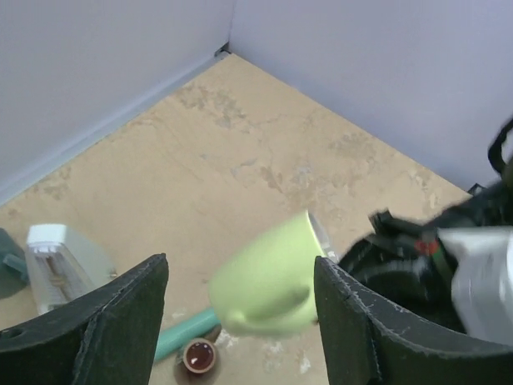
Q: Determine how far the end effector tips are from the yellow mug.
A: 0.104 m
